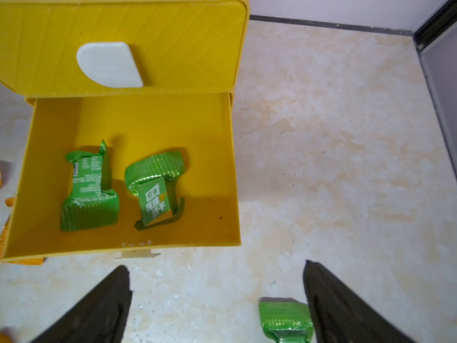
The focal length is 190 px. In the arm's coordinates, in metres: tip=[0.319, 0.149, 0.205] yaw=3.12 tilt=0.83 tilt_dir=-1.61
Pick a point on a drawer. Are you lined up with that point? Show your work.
Drawer: pixel (187, 59)
Spot straight below the gripper: (217, 255)
Gap right in the picture: about -0.024 m
Gap up in the picture: about 0.131 m
Picture right, in the arm's axes = (cos(yaw), sin(yaw)) = (cos(3.12), sin(3.12)) = (-1.000, 0.022)
Picture up, in the arm's axes = (-sin(yaw), cos(yaw)) = (-0.022, -1.000)
Move = gap right * picture right + gap up * picture up = -0.024 * (-1.000, 0.022) + 0.131 * (-0.022, -1.000) = (0.021, -0.132) m
New position = tip + move = (0.319, 0.149) + (0.021, -0.132) = (0.340, 0.017) m
Length of the move = sqrt(0.021^2 + (-0.132)^2) = 0.134 m
Lined up (within 0.02 m)? 0.134 >= 0.02, so no
